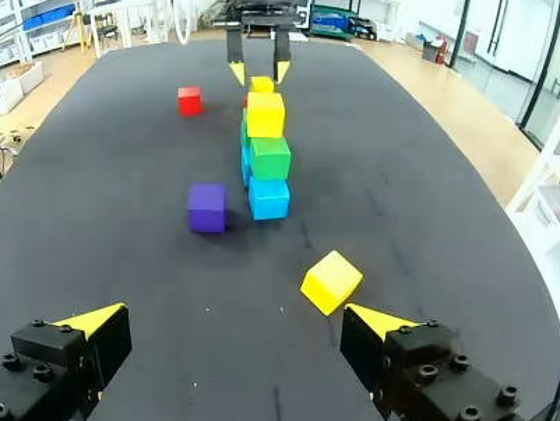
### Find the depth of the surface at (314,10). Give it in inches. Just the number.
133.5

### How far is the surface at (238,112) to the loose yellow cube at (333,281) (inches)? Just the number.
11.4

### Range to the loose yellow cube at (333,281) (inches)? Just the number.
7.8

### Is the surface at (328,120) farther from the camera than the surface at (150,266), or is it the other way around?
surface at (328,120)

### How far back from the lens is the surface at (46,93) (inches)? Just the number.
78.0

